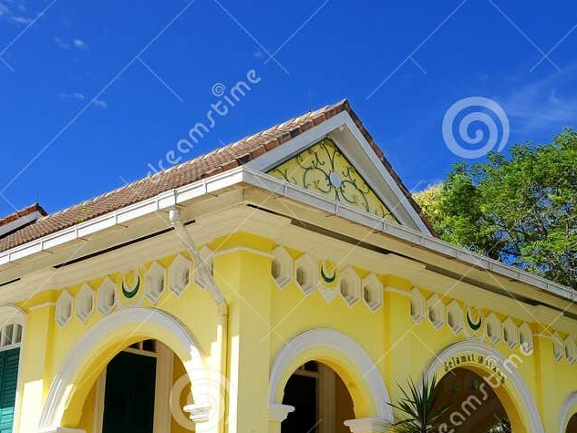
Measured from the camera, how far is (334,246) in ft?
31.8

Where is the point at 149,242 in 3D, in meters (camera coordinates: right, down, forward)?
(-1.48, 0.29, 9.56)

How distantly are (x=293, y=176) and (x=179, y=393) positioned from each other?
3.54m

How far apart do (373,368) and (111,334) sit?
9.73 ft

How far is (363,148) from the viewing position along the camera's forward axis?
479 inches

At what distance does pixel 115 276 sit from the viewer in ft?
33.6

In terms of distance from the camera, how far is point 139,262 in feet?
32.6

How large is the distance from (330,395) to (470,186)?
50.7 feet

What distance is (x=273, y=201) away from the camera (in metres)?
8.43

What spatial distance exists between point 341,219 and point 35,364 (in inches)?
176

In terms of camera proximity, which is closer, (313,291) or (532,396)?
(313,291)

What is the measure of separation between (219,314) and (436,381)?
3.11 metres

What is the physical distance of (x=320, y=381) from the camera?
14.2m

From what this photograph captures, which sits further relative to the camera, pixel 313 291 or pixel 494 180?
pixel 494 180

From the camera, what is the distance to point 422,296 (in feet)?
35.6

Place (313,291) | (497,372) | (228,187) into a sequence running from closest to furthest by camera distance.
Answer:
(228,187) → (313,291) → (497,372)

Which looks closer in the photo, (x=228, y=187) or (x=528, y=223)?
(x=228, y=187)

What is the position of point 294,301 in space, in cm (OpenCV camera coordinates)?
(7, 91, 930)

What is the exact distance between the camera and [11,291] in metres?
11.1

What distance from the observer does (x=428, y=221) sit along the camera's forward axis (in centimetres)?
1476

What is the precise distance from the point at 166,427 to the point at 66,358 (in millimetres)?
2230

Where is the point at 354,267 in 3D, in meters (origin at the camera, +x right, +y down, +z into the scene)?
(0.77, 0.60, 10.13)

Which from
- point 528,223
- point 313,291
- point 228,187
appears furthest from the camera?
point 528,223
